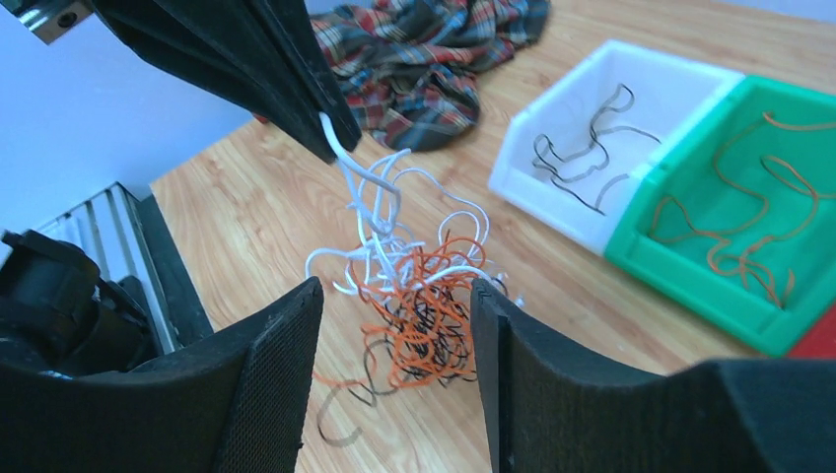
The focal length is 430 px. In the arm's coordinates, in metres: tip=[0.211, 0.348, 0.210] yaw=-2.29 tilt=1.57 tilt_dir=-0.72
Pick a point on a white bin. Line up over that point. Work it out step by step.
White bin: at (677, 86)
Spot straight below the gripper: (468, 439)
Offset right in the picture ≈ 0.215 m
Offset up in the picture ≈ 0.256 m
Picture right, in the arm's axes = (cos(yaw), sin(yaw)) = (cos(-2.29), sin(-2.29)) = (-0.659, -0.752)
Picture up, in the arm's axes = (-sin(yaw), cos(yaw)) = (0.752, -0.659)
Move = offset right * picture right + offset up * picture up = 0.215 * (-0.659, -0.752) + 0.256 * (0.752, -0.659) = (0.051, -0.330) m
Goal = tip + move = (0.211, 0.348) + (0.051, -0.330) = (0.262, 0.018) m
Distance to move = sqrt(0.051^2 + (-0.330)^2) = 0.334 m
Already lined up (within 0.02 m)? 0.334 >= 0.02, so no
